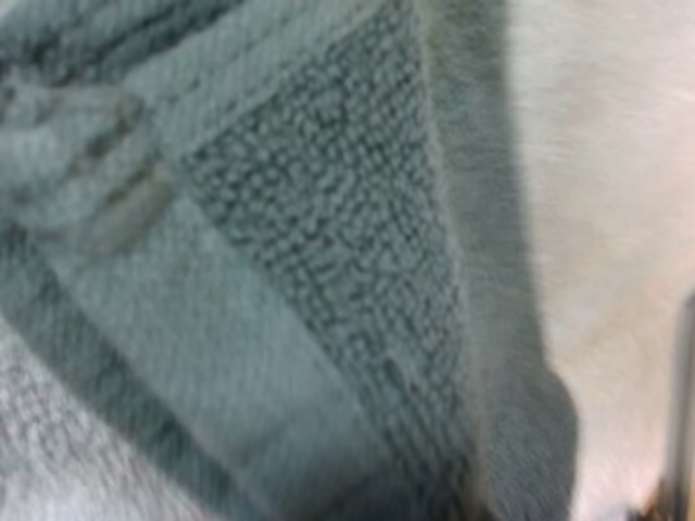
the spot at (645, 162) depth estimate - 0.282 meters
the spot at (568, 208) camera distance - 0.189 meters
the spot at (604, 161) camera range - 0.246 meters
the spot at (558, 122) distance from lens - 0.179 meters
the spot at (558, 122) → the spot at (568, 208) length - 0.025 meters
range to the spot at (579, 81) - 0.214 meters
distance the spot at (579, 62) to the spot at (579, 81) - 0.006 meters
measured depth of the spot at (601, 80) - 0.233 meters
